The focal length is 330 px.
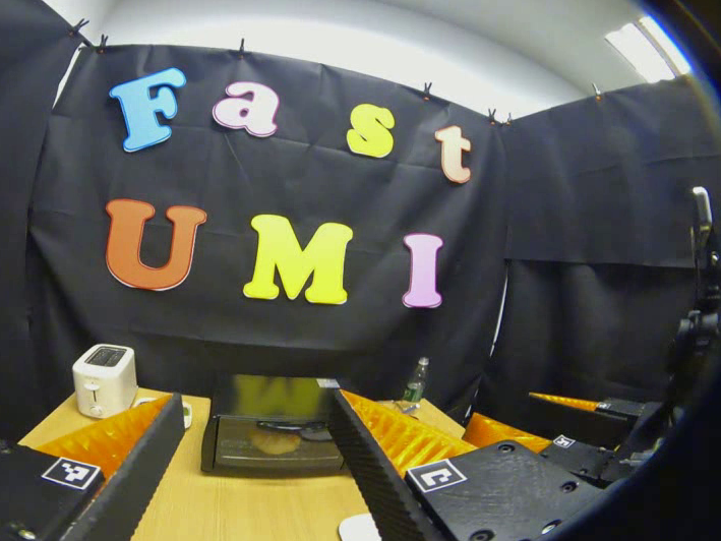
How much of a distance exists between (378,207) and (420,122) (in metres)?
0.429

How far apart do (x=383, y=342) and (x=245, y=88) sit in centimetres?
107.5

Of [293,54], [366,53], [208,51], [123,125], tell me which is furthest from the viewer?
[366,53]

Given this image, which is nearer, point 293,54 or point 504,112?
point 293,54

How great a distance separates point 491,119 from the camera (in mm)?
1204

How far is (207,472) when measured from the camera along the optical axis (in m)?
0.464

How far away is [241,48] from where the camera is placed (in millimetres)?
835

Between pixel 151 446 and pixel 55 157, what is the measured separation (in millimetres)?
1011

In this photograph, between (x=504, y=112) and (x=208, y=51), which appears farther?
(x=504, y=112)

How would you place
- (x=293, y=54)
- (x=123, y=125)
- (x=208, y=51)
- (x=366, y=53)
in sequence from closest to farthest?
1. (x=123, y=125)
2. (x=208, y=51)
3. (x=293, y=54)
4. (x=366, y=53)

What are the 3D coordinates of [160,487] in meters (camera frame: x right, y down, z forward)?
(-0.303, 0.449, 0.366)

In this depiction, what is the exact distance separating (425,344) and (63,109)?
60.74 inches

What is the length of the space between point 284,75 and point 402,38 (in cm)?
72.3

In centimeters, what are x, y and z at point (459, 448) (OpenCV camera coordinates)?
(4.0, 7.0, 9.5)

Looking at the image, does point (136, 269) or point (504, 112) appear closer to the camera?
point (136, 269)

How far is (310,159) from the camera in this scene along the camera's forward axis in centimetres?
98.5

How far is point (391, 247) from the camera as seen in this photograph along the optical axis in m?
1.117

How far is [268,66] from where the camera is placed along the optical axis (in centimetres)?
89.1

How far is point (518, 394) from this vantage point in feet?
3.506

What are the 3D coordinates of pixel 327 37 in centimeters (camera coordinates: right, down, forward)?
(-4.5, -108.2, 101.7)

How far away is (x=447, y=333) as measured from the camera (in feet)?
3.982

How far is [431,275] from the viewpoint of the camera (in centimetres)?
115.9

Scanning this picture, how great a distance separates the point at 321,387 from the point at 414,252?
63.8cm
